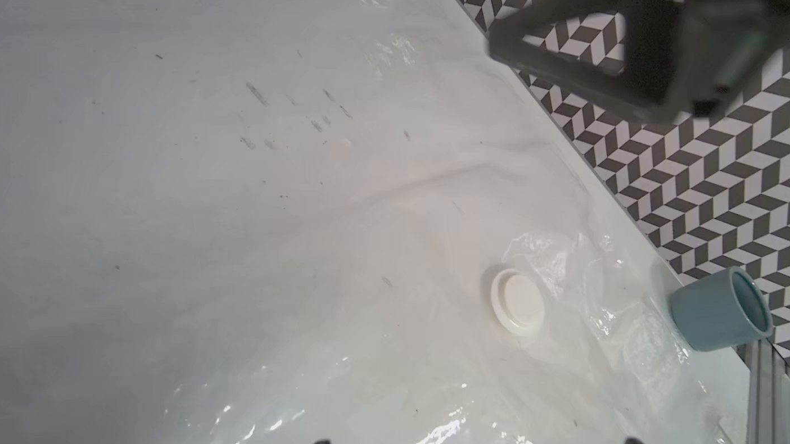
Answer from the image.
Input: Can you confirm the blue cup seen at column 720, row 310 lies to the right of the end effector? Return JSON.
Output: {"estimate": true}
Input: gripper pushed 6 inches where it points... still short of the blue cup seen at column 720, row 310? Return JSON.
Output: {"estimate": true}
